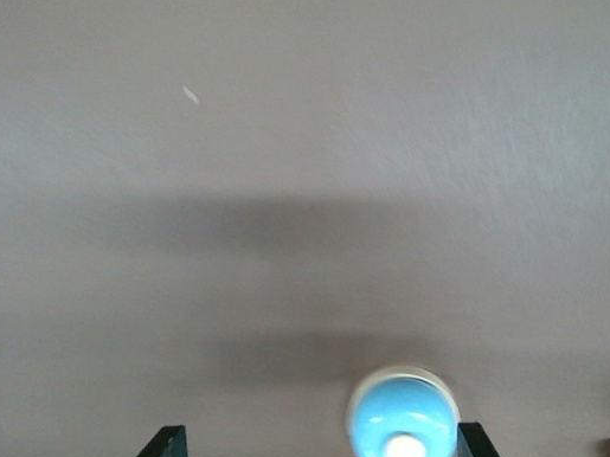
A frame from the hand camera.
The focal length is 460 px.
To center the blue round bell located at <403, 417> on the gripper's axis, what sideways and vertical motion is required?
Go 3.8 cm to the right and 3.0 cm down.
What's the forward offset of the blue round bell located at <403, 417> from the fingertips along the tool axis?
7.4 cm more.
